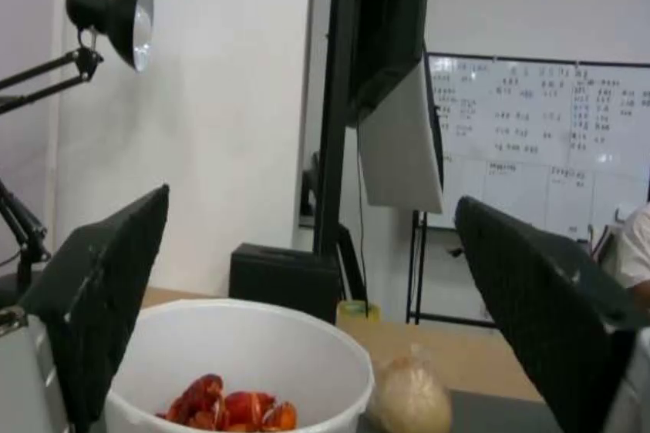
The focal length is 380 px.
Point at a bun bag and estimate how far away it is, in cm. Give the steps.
Location: (409, 404)
Edge pixels: (376, 425), (444, 385)
Size in pixels = √((444 - 376)² + (425 - 385)²) = 79 px
Physical size ≈ 8.5 cm
Distance = focal length × physical size / size in pixels = 380 × 8.5 / 79 = 40.9 cm
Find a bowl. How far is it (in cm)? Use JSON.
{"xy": [244, 363], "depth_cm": 41.4}
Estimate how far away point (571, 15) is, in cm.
273.9
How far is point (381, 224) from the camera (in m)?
2.951
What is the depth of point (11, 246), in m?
0.816
